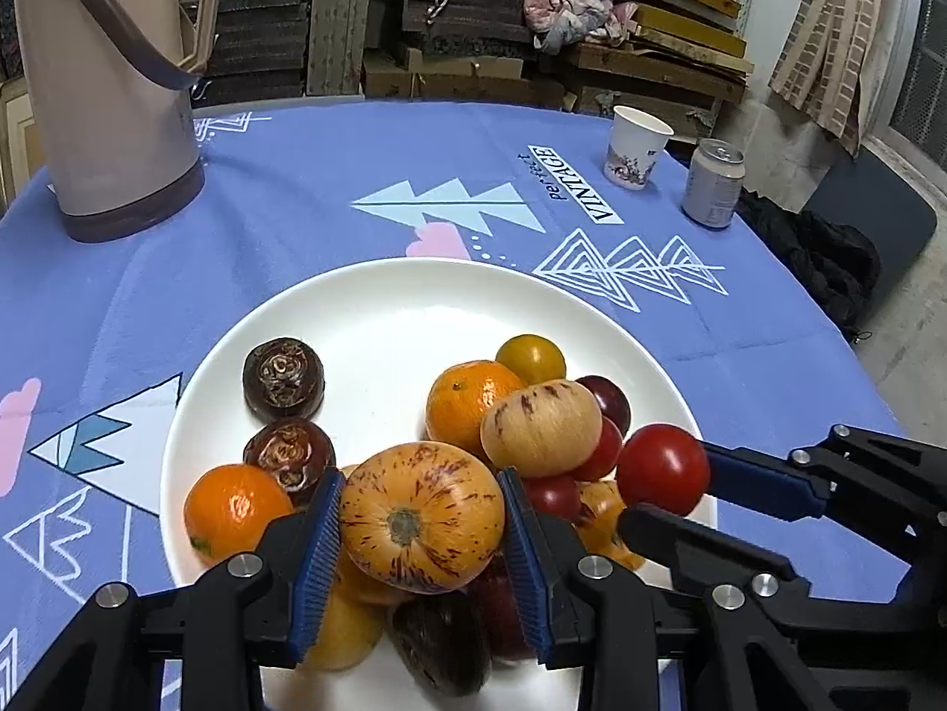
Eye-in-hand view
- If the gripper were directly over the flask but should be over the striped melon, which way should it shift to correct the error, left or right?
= right
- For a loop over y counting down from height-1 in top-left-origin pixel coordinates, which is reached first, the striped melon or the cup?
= the striped melon
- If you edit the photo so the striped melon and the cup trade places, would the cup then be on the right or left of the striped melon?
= left
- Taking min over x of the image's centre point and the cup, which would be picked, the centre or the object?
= the centre
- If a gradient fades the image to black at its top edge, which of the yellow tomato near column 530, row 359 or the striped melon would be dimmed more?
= the yellow tomato
